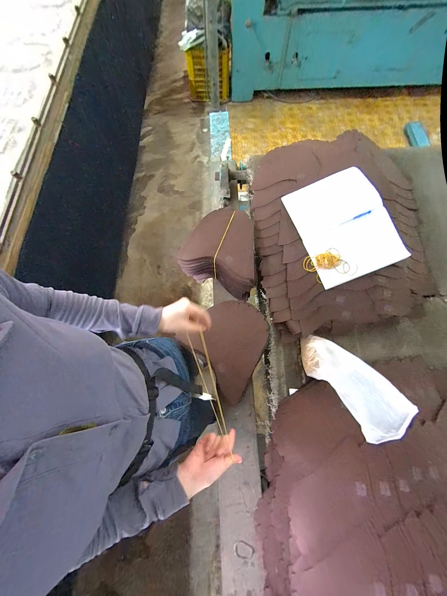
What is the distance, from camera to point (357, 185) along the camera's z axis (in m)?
0.611

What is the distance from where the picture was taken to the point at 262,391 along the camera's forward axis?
2.086 feet

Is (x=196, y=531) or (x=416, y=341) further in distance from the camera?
(x=196, y=531)

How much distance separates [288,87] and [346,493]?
2725 millimetres

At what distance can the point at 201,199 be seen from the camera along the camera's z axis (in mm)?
1653

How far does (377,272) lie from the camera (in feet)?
1.949

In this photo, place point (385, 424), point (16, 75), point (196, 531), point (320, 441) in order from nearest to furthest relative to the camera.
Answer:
point (385, 424) < point (320, 441) < point (16, 75) < point (196, 531)

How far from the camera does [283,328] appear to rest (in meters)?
0.606

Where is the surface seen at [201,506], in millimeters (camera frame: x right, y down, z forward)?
(-129, 1241, 1176)

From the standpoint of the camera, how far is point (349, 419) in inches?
19.56

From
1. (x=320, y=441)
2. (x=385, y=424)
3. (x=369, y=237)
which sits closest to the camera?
(x=385, y=424)

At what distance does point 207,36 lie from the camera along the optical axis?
4.822 ft

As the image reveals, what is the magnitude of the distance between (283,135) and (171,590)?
3227mm

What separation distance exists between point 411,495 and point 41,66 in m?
2.058

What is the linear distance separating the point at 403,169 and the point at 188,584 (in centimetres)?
220.5

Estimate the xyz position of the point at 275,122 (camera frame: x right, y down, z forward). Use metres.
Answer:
(0.478, -1.616, 1.818)

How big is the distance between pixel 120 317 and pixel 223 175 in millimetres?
672

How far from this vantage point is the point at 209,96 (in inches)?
69.52

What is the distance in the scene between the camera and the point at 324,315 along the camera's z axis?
2.019ft

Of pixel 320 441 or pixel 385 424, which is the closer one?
pixel 385 424

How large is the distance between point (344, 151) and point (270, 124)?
1.516 m

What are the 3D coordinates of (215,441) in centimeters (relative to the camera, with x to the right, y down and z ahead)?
(-1.8, 30.9, 42.7)

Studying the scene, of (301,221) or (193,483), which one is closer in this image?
(193,483)
